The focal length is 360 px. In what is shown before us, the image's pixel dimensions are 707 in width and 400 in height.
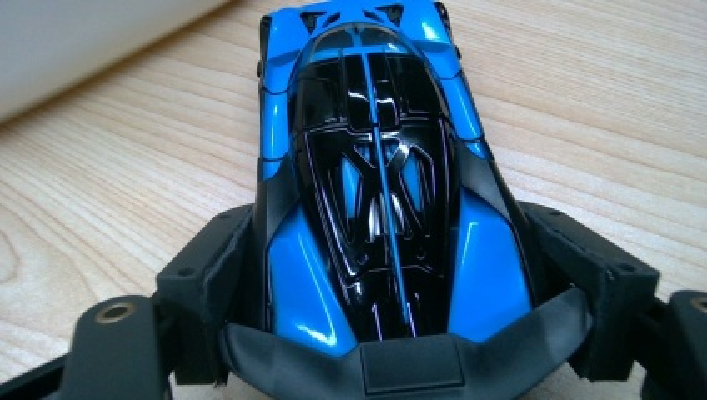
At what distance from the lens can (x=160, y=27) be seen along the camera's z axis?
0.522 feet

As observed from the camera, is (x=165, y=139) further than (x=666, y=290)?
Yes

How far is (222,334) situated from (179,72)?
12.8 cm

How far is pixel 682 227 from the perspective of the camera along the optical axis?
113mm

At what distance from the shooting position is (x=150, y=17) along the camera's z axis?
0.505 ft

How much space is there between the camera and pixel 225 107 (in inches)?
5.59

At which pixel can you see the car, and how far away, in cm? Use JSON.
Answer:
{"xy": [376, 125], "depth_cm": 8.0}

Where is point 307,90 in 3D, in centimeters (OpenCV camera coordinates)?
(-1.1, -2.6, 8.6)

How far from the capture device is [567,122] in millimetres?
135

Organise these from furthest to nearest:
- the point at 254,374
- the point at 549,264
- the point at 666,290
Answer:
1. the point at 666,290
2. the point at 549,264
3. the point at 254,374

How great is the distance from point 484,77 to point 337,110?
0.091 meters

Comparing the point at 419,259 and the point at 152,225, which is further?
the point at 152,225

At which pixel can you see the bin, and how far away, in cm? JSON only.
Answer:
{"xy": [75, 42], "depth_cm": 14.0}

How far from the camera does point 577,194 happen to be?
0.119 m

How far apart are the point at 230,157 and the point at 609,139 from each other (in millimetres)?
137

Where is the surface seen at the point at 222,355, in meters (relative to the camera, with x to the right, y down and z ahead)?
(-0.023, 0.027, 0.063)

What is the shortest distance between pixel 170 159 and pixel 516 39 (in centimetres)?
15.1

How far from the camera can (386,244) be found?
72 mm

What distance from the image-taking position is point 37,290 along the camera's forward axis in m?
0.107
